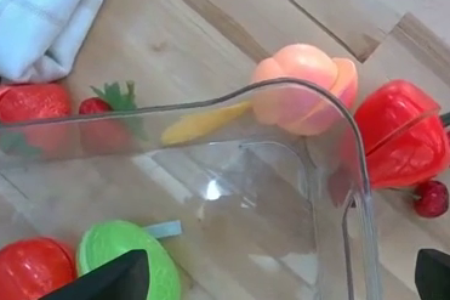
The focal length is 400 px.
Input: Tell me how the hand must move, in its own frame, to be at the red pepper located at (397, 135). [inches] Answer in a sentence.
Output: The end effector reaches the red pepper located at (397, 135) with its fingertips after moving 2.5in right, 0.6in up and 4.3in forward.
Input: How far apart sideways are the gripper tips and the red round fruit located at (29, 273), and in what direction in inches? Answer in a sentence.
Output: Centering the tool tip on the red round fruit located at (29, 273) calls for a sideways translation of 5.4in left.
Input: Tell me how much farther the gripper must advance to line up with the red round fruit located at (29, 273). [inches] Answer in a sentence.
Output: The forward offset of the red round fruit located at (29, 273) from the gripper's fingertips along the gripper's axis is 3.7in.
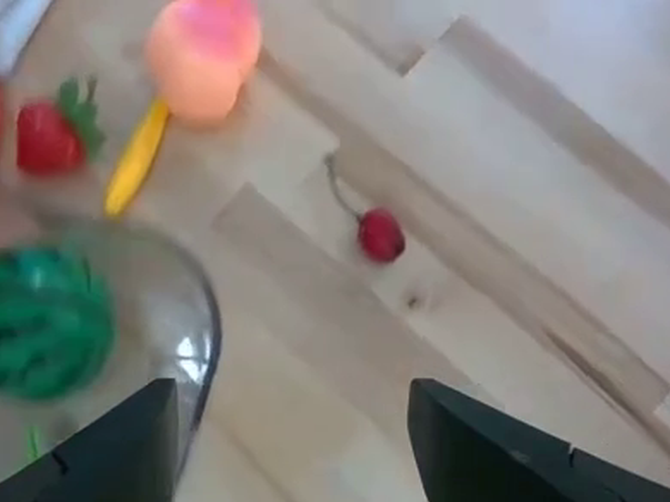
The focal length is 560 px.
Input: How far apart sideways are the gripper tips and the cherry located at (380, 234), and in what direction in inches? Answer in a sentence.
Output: Centering the tool tip on the cherry located at (380, 234) calls for a sideways translation of 1.7in right.
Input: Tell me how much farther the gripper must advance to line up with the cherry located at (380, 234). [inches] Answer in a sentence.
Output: The forward offset of the cherry located at (380, 234) from the gripper's fingertips along the gripper's axis is 5.6in.
